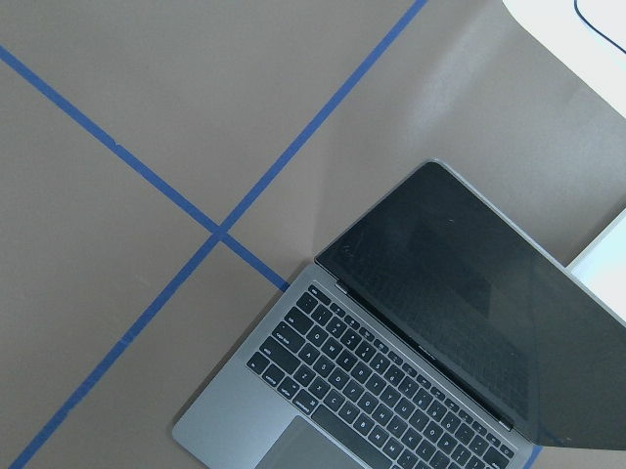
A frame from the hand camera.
The laptop @ (421, 353) lies at roughly 18 inches from the camera.
Weighing pixel (453, 300) against pixel (421, 122) for camera distance, the nearer is pixel (453, 300).
In this photo, of pixel (373, 356) and pixel (400, 252), the one closer to the camera is pixel (400, 252).
Of the two, pixel (313, 78) and pixel (471, 282), the farther is pixel (313, 78).
From the lens, pixel (132, 122) is about 18 inches away.
